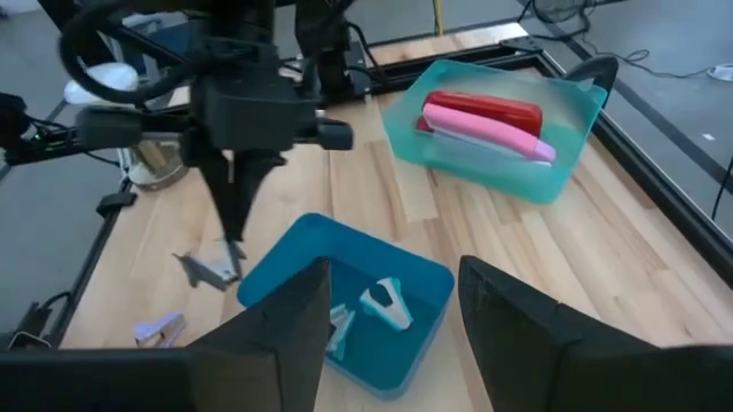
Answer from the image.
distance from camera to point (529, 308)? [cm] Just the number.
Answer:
7.1
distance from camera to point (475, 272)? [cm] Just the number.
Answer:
9.1
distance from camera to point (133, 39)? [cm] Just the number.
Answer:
56.3
